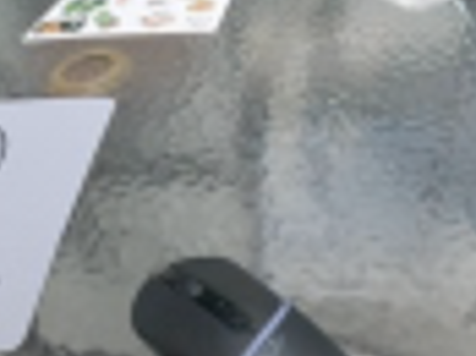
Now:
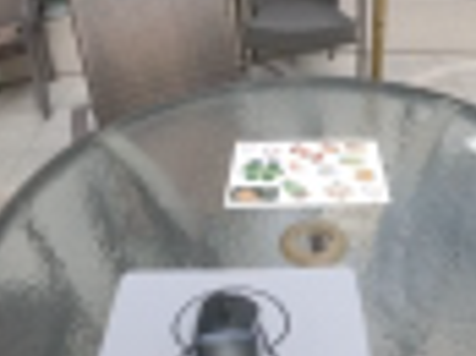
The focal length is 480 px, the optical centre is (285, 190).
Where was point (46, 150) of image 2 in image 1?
hidden
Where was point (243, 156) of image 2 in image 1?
out of view
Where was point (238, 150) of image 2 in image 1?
out of view
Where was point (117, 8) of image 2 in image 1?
out of view
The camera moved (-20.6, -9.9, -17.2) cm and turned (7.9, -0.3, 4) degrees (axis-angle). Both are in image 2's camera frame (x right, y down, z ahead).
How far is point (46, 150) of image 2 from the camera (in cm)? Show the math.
Match in image 1: hidden, so can't triangulate
Estimated depth ≈ 221.4 cm
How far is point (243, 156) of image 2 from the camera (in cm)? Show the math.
Match in image 1: out of view, so can't triangulate
Estimated depth ≈ 71.7 cm
